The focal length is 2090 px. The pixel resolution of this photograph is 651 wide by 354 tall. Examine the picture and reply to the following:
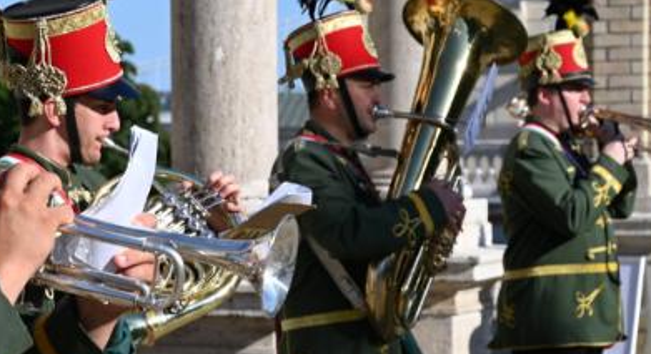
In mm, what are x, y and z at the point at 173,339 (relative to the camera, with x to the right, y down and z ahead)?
(-558, 601, 7680)

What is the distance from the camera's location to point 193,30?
7600 millimetres

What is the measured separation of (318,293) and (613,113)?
2.36 meters

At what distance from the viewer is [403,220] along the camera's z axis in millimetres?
6118

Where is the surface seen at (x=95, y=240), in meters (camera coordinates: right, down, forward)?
(-0.38, 0.11, 3.47)

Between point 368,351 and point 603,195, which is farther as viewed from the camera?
point 603,195

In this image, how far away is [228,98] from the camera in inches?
297

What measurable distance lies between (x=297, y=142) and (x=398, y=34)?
3109 mm

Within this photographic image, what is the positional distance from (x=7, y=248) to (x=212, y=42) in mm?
4632

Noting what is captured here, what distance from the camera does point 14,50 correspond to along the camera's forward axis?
4857 millimetres

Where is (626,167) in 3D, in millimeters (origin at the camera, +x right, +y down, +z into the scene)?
(1158, -38, 8104)

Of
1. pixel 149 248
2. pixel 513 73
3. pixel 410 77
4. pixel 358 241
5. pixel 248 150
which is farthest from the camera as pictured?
pixel 513 73

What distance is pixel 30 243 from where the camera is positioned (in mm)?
2988

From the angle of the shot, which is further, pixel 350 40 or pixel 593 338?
pixel 593 338

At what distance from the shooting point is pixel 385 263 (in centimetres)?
628

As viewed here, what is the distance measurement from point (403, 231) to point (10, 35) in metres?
1.64

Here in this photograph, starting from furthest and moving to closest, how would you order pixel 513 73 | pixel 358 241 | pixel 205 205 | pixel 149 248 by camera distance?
pixel 513 73
pixel 358 241
pixel 205 205
pixel 149 248

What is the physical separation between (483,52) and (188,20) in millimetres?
1327

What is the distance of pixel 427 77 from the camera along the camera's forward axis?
6.67 metres

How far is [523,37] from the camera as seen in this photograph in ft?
22.4

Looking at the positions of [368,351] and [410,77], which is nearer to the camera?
[368,351]

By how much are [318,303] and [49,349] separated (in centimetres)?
313

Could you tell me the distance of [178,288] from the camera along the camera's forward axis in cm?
348
